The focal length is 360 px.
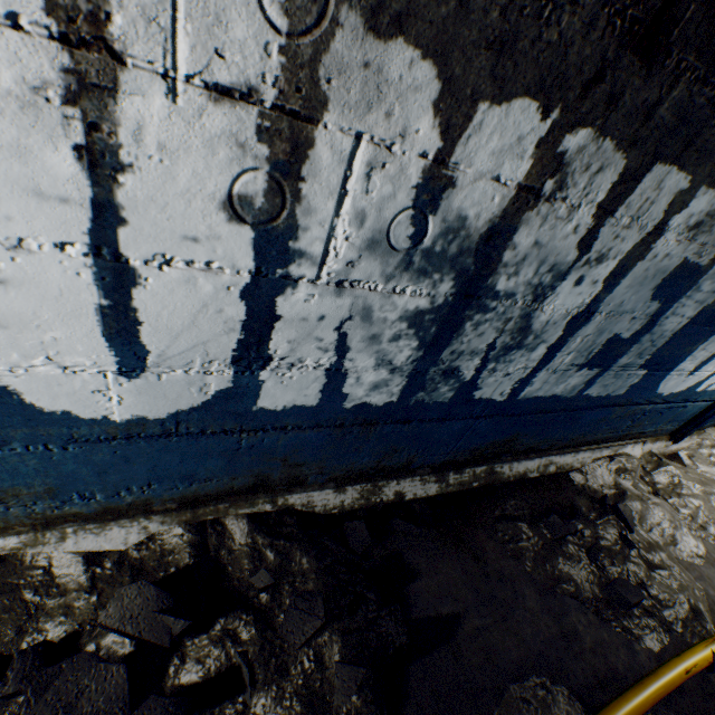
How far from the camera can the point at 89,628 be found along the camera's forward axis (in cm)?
120

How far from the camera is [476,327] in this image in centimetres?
126

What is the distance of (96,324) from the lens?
82 cm

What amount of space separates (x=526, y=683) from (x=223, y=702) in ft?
4.02

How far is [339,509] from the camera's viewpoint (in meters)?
1.77

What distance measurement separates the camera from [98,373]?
915 millimetres

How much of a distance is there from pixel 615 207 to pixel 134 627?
200 centimetres

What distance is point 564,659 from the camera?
64.1 inches

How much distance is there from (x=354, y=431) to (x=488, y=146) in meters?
1.08

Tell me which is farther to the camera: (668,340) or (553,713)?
(668,340)

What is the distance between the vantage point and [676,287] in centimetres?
148

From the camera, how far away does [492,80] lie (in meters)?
0.72

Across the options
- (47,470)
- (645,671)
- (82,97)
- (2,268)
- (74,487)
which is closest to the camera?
(82,97)

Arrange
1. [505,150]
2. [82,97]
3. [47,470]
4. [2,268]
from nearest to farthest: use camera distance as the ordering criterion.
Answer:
[82,97], [2,268], [505,150], [47,470]

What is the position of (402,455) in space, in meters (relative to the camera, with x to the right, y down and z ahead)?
(0.22, 0.49, 1.77)

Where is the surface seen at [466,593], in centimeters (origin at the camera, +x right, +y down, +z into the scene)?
(52, 113, 171)

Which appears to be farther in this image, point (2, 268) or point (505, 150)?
point (505, 150)

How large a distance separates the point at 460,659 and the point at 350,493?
2.64 ft

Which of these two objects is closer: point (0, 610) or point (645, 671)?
point (0, 610)

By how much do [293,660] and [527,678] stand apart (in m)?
1.03

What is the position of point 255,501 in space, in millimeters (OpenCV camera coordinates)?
(-453, 636, 1585)

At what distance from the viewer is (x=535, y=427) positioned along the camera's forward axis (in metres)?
2.05

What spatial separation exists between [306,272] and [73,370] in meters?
0.63
